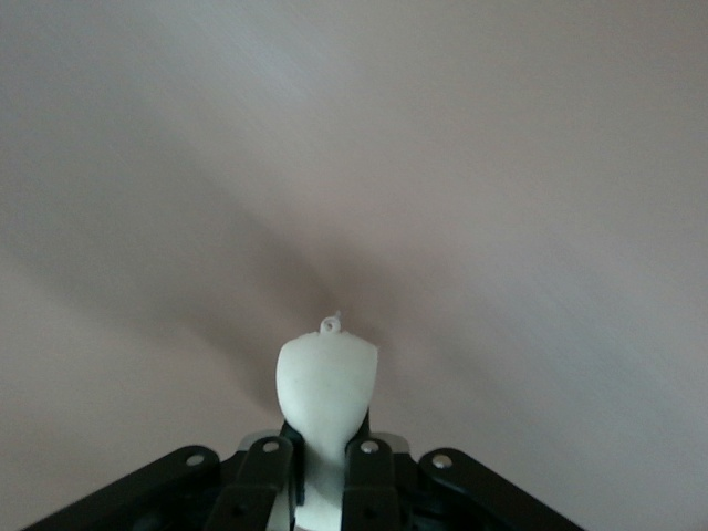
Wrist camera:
Quick check: how far is the point located at [326, 387] from pixel [410, 502], in mm?
=> 39 mm
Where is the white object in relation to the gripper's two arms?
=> The white object is between the gripper's two black arms.
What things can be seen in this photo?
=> a black gripper, a white object, a plain pale surface
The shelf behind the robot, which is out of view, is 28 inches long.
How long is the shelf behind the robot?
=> 28 inches
Pixel [410, 502] vs pixel [361, 126]: is the first one nearer the camera?
=> yes
Range to pixel [260, 487], in mm?
=> 94 mm
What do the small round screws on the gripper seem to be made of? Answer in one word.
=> metal
please estimate depth for the point located at [326, 387]
Report lengths in mm.
=> 128 mm
